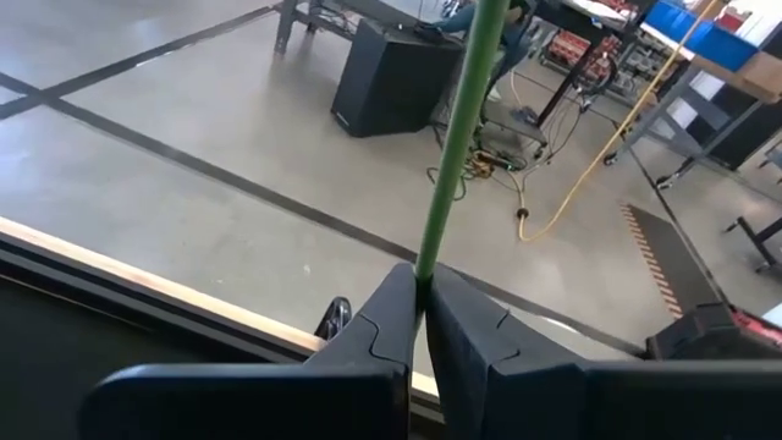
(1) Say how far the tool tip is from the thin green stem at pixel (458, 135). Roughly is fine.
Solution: That's about 0.04 m.
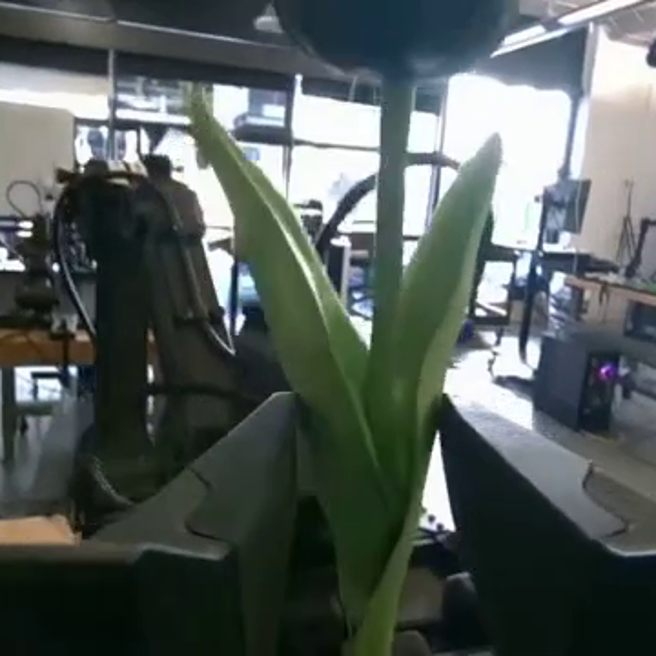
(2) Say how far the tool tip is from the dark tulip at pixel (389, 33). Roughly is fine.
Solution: That's about 0.07 m.
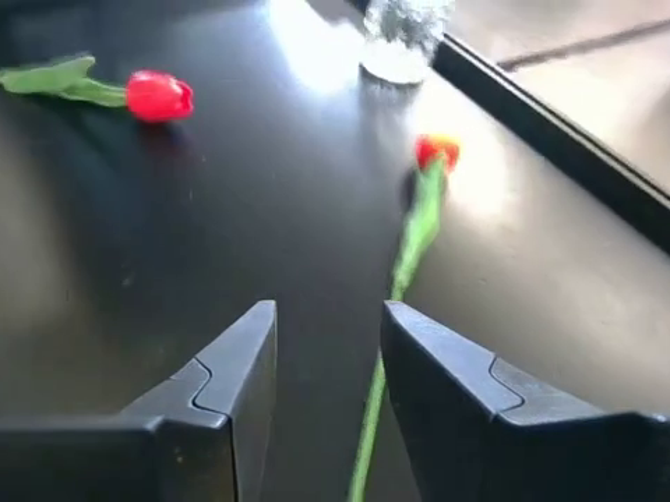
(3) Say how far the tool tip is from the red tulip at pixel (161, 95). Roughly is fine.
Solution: That's about 0.26 m.
